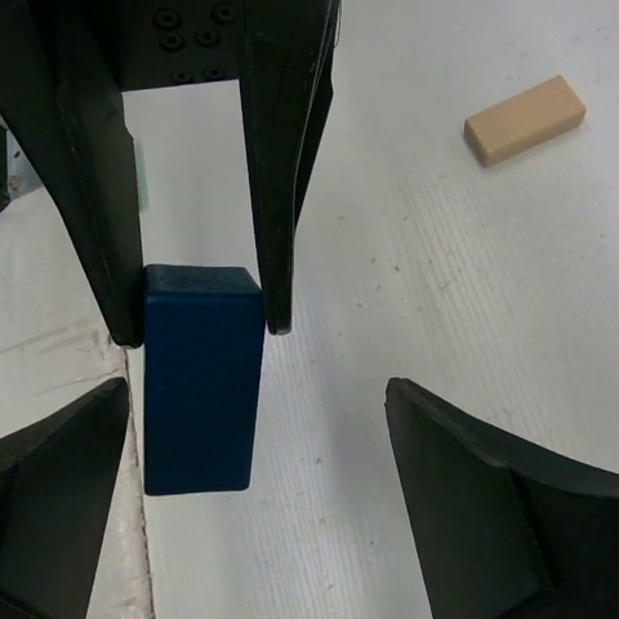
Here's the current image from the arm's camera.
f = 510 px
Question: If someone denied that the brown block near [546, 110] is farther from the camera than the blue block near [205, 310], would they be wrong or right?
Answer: Wrong

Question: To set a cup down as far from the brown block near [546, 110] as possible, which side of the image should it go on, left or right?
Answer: Left

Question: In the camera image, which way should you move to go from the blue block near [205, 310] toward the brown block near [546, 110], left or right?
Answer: Right

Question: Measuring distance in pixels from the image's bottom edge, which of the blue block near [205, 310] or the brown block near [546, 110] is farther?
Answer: The brown block

